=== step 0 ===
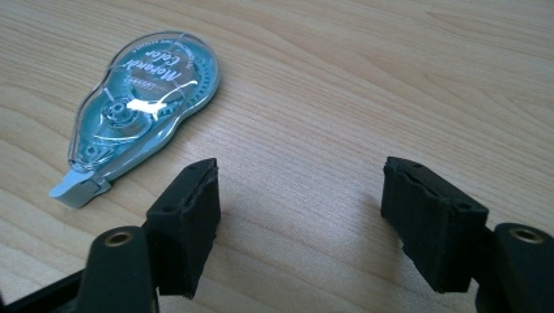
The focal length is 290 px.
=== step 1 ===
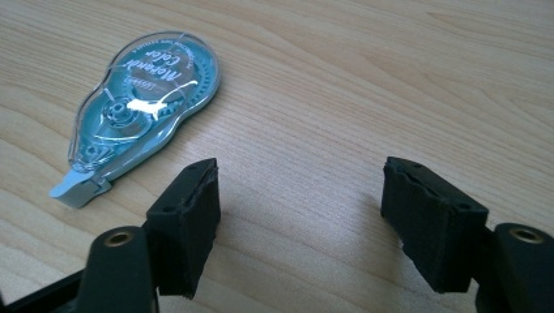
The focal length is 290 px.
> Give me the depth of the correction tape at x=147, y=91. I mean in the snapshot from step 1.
About 0.123 metres
